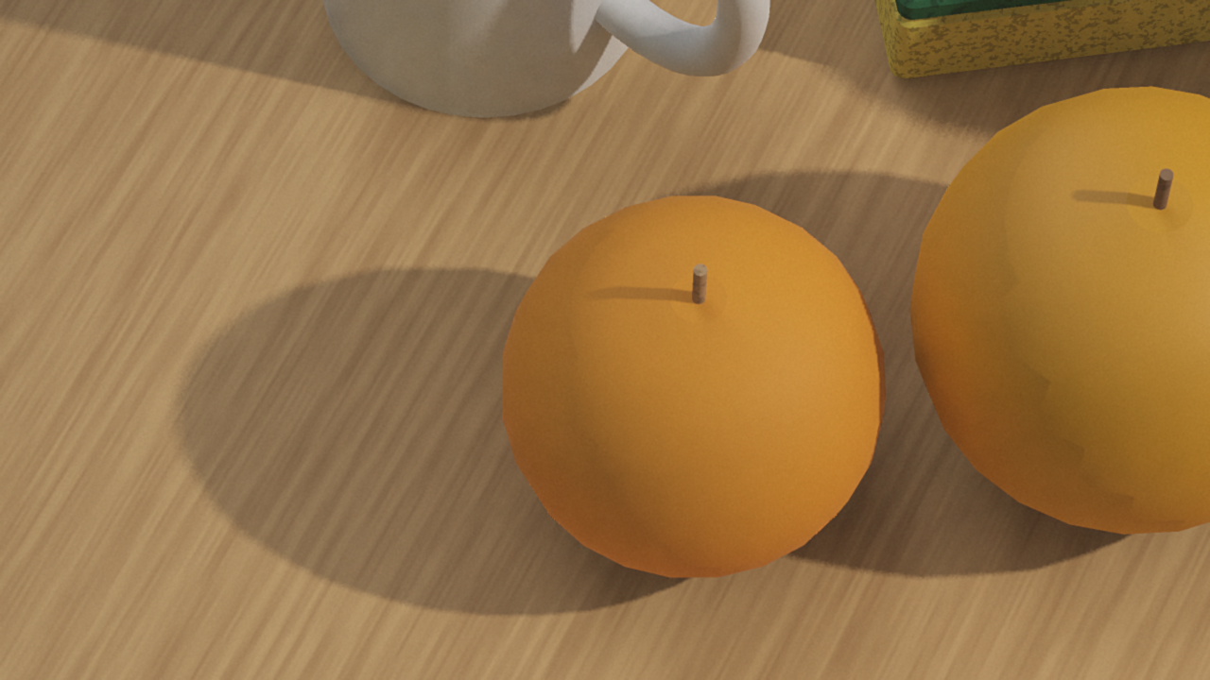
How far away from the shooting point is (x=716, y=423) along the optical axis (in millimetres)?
827

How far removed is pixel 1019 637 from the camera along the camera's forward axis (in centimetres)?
87.3

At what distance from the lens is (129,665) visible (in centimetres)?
86.8

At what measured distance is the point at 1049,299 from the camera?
828 mm

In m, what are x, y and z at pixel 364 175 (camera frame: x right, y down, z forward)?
(-0.048, -0.033, 0.921)

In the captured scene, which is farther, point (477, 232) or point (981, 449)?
point (477, 232)

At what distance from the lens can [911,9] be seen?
91.0 cm

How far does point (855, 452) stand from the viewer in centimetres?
84.5

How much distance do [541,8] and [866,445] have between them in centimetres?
11.4

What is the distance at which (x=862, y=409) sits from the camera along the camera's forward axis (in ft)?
2.766

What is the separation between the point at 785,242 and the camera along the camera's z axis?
0.845m

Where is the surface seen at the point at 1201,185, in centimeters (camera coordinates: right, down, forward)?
(10.8, -2.8, 83.3)

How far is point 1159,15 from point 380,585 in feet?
0.643

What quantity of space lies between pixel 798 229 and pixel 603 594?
0.265 ft

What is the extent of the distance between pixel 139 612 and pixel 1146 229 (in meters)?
0.203

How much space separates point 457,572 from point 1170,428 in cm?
14.2

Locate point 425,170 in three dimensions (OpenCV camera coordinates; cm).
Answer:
(-3.6, -3.4, 92.2)

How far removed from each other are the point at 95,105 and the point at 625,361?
154 millimetres

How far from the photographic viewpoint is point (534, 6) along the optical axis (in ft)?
2.940

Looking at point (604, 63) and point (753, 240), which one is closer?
point (753, 240)
